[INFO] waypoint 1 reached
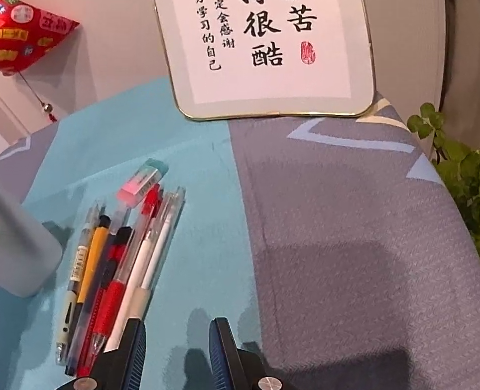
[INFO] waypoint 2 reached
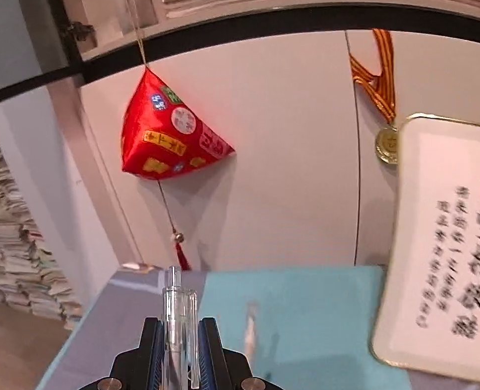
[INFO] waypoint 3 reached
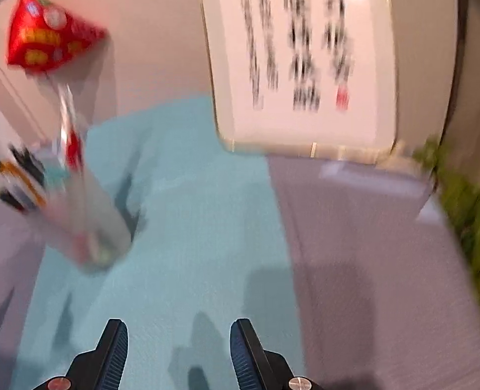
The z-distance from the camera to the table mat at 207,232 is 0.265 meters.
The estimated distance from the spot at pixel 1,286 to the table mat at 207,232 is 0.246 meters.
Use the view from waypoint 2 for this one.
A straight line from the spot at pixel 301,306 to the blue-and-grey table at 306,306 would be 0.006 meters long.
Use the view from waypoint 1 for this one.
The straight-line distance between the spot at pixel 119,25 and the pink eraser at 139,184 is 0.444 meters.
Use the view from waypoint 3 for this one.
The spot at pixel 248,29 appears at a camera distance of 0.283 meters.
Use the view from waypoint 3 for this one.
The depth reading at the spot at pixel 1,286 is 0.256 meters.
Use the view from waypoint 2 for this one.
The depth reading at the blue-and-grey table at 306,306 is 0.350 meters.
